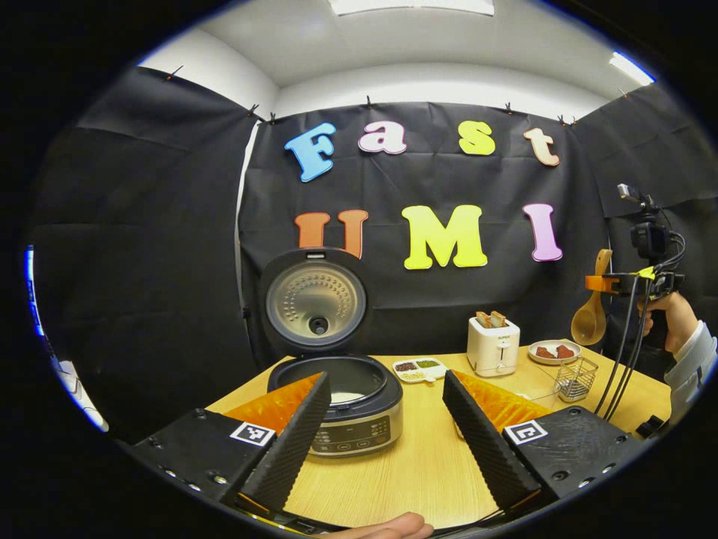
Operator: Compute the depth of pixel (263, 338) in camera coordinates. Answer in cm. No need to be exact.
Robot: 100 cm.
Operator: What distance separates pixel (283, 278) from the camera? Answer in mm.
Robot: 420 mm.
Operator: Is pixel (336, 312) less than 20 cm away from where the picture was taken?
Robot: No.
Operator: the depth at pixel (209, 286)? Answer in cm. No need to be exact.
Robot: 85 cm.
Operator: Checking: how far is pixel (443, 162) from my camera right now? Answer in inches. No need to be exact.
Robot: 34 in.
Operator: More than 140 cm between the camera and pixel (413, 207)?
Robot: No.
